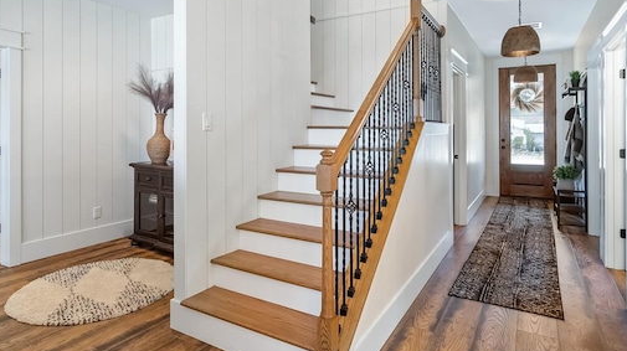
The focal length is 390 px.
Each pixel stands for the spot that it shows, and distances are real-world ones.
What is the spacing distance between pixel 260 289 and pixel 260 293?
0.08ft

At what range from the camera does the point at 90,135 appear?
4213 millimetres

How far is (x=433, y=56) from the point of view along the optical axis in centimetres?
380

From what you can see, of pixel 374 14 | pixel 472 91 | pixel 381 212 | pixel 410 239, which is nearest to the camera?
pixel 381 212

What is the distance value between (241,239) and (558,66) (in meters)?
6.88

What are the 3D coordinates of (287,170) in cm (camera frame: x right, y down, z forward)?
(-21, -4, 314)

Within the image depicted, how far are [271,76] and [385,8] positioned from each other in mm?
1905

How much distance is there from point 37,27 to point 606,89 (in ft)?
17.5

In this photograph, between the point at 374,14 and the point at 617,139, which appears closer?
the point at 617,139

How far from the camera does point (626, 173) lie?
3276 mm

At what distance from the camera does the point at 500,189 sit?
25.0 ft

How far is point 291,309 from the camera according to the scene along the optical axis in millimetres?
2255

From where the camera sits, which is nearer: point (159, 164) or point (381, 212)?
point (381, 212)

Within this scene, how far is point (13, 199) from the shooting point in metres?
3.59

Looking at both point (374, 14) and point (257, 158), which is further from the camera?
point (374, 14)

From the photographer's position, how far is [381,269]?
2237 mm

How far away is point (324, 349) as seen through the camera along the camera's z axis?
1750mm

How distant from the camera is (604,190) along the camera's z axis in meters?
3.65

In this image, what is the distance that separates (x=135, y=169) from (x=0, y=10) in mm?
1819

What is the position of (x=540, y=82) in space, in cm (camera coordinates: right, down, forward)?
(416, -171, 716)

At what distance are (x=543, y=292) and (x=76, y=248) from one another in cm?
442

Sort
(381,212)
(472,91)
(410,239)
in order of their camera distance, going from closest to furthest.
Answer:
(381,212)
(410,239)
(472,91)

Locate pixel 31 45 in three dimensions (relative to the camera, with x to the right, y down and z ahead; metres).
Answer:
(-2.70, -1.25, 3.69)
